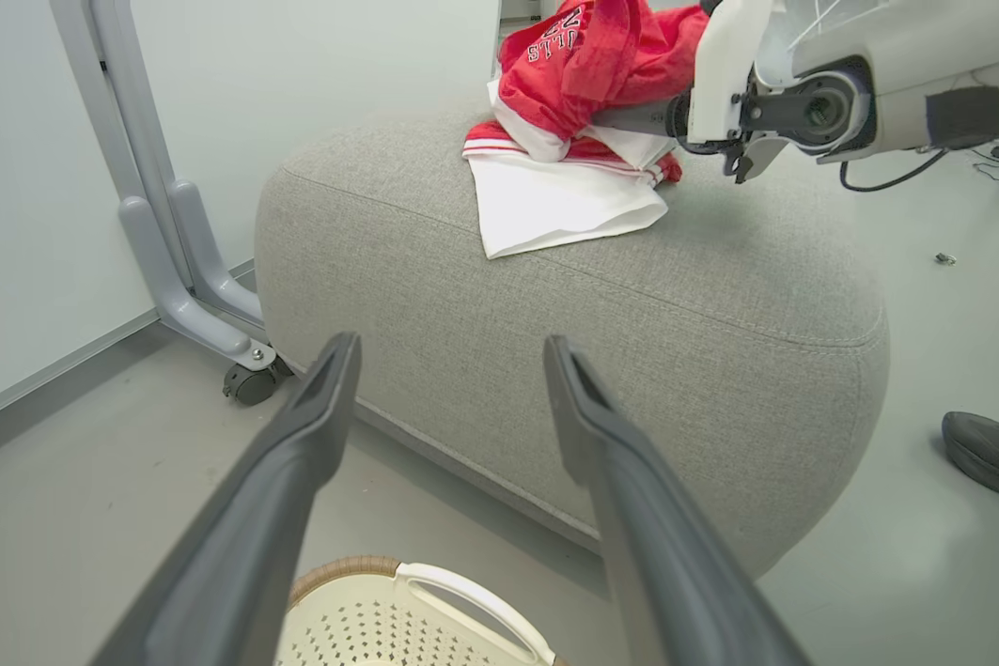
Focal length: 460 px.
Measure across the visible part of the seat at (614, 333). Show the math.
Actual span ≈ 55.7 cm
Edges: (255, 240), (883, 404)
Span in pixels = √((883 - 255)² + (404 - 240)²) = 649 px
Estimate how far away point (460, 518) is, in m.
0.561
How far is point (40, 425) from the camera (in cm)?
61.3
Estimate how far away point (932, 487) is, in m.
0.577
